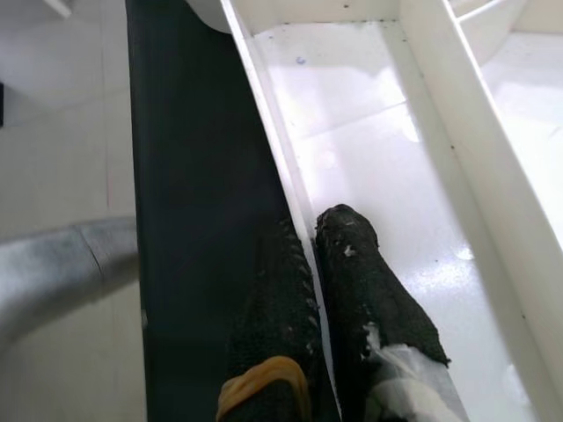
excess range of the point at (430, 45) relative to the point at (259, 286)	7.7 cm
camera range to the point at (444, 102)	14.2 cm
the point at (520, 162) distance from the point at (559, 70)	8.8 cm
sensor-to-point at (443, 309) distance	12.6 cm
